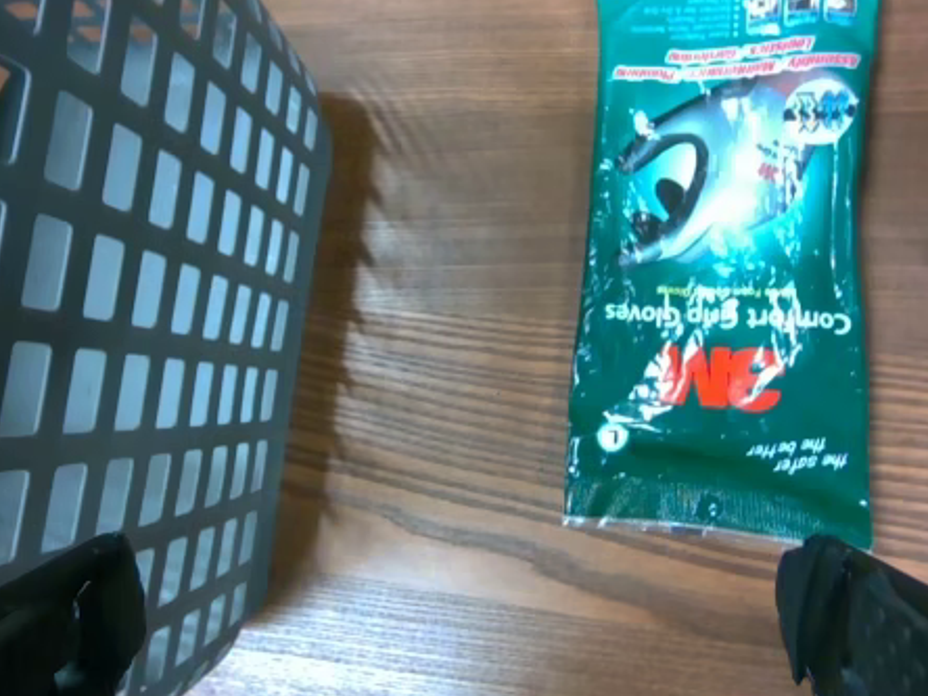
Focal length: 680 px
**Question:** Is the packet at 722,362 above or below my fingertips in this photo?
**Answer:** Above

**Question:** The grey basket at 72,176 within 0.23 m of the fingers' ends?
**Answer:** Yes

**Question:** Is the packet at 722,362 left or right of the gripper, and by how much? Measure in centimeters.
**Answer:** 12.3 cm right

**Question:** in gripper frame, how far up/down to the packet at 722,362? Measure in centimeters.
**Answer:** 8.7 cm down

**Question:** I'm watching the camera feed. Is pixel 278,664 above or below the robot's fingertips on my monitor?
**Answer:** Below

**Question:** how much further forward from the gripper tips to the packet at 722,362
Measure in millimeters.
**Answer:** ~220 mm

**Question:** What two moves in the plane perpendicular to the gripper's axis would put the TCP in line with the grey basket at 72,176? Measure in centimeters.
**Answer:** 11.6 cm left / 2.6 cm up

